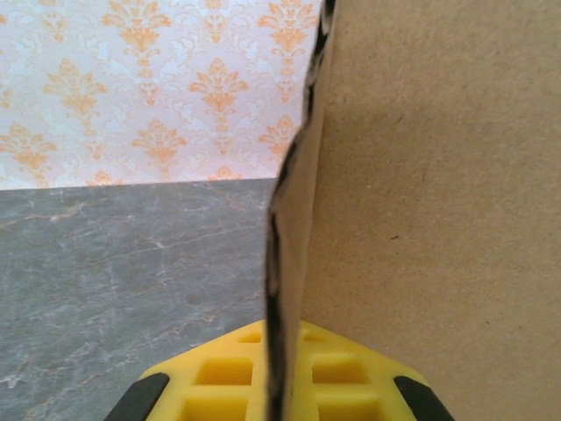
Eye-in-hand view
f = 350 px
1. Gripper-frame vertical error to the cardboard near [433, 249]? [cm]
2.6 centimeters up
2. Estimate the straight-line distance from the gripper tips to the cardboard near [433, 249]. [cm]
around 4.6 centimeters
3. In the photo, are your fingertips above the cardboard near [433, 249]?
no
